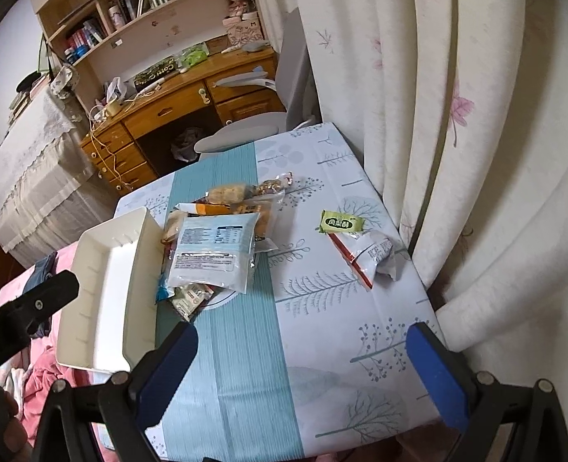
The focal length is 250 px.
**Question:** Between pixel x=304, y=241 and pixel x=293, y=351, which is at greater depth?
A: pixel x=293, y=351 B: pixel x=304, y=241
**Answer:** B

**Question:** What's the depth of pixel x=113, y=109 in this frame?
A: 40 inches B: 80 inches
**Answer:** A

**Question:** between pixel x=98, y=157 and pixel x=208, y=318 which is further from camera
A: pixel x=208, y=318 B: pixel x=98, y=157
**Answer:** B

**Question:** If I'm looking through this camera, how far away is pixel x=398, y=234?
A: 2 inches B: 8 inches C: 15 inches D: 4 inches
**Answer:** C

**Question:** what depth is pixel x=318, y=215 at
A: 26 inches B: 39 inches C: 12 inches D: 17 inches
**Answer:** D

